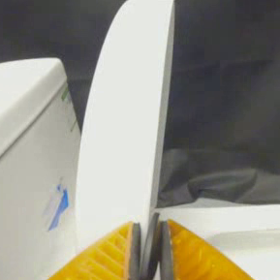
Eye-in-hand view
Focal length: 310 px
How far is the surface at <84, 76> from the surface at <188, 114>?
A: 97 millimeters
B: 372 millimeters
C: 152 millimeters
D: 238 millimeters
B
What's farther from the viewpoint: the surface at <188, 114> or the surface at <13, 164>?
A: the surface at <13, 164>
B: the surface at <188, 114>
B
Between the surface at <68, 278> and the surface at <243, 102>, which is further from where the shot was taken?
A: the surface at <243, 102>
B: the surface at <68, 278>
A
